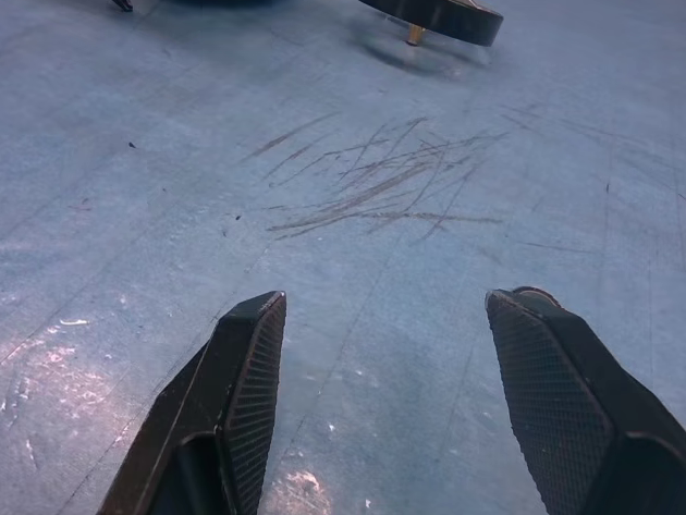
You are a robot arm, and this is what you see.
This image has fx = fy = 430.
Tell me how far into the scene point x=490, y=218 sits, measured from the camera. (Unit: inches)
6.9 in or so.
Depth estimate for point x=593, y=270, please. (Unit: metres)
Approximately 0.166 m.
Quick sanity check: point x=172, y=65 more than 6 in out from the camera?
Yes.
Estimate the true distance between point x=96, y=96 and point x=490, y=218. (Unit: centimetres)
approx 17.3 cm
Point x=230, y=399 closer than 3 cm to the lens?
No.
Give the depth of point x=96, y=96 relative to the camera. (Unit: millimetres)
Maybe 179 mm.
